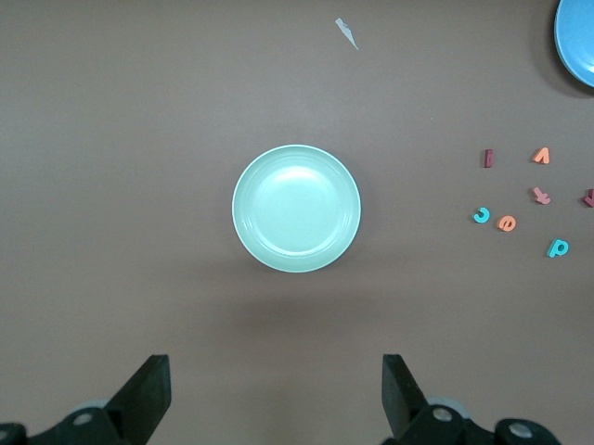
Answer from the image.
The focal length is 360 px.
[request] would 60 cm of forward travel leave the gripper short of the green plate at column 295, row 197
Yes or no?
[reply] No.
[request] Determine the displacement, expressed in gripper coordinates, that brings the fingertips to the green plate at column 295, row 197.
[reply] Right 0.3 cm, up 7.3 cm and forward 41.3 cm.
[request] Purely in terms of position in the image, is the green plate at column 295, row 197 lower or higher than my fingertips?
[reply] Higher.
